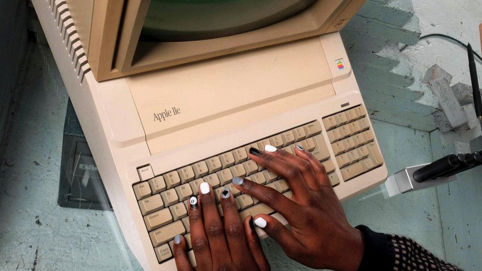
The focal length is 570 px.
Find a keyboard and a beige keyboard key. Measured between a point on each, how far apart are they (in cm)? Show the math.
Keyboard: at (238, 163), depth ≈ 78.7 cm
Beige keyboard key: at (166, 233), depth ≈ 73.0 cm
Offset across the image ≈ 12.7 cm
Depth offset = 78.7 − 73.0 = 5.7 cm
Total distance = √(offset across the image² + depth offset²) = √(12.7² + 5.7²) = 13.9 cm
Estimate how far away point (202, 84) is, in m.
0.789
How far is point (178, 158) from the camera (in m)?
0.756
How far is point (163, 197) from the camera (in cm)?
73.4
